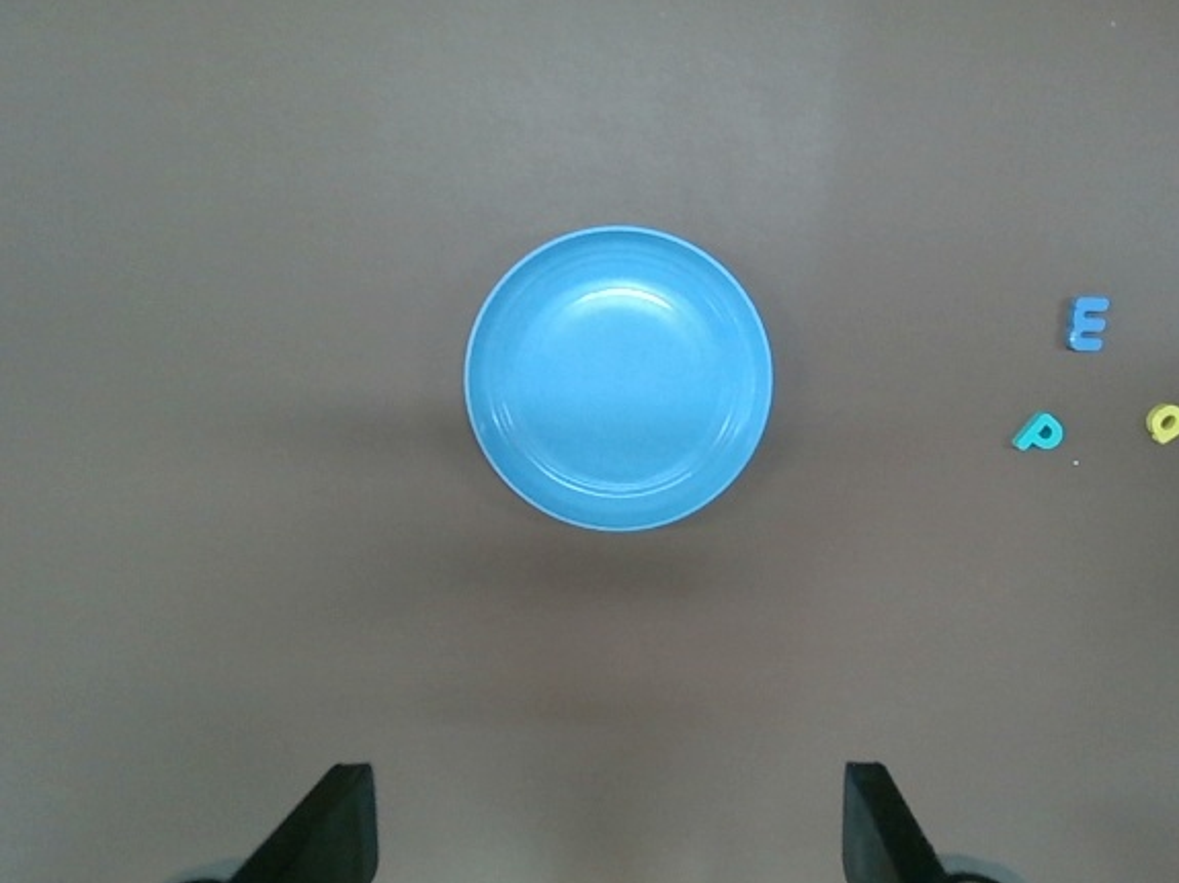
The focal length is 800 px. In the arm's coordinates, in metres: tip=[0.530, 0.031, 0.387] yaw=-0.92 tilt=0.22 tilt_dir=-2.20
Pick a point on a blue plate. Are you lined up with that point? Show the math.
Blue plate: at (620, 380)
Where the gripper would land: (608, 402)
Gap right in the picture ~ 0.009 m
Gap up in the picture ~ 0.015 m
Picture right, in the arm's axes = (cos(yaw), sin(yaw)) = (cos(-0.92), sin(-0.92)) = (0.606, -0.796)
Picture up, in the arm's axes = (-sin(yaw), cos(yaw)) = (0.796, 0.606)
Move = gap right * picture right + gap up * picture up = 0.009 * (0.606, -0.796) + 0.015 * (0.796, 0.606) = (0.017, 0.002) m
New position = tip + move = (0.530, 0.031) + (0.017, 0.002) = (0.547, 0.033) m
Distance to move = sqrt(0.017**2 + 0.002**2) = 0.017 m
Lined up (within 0.02 m)? 0.017 < 0.02, so yes
